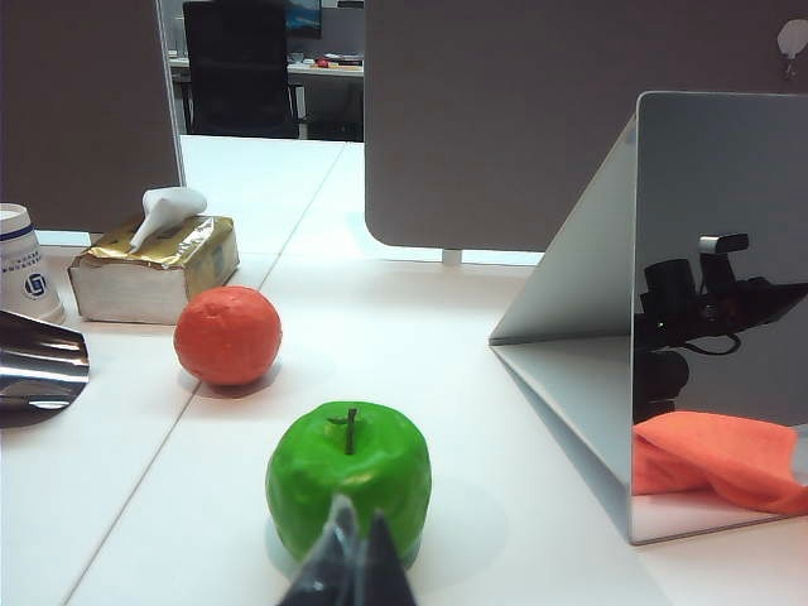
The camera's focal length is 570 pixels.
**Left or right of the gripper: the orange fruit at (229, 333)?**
Left

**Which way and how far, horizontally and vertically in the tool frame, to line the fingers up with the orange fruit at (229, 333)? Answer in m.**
0.119 meters to the left / 0.126 meters down

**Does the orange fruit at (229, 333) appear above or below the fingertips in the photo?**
Above

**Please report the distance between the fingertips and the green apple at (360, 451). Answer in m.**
0.178 meters

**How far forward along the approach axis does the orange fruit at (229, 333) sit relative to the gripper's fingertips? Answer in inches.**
10.4 inches

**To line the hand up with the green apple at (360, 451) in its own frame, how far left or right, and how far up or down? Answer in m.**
0.018 meters to the left / 0.112 meters down

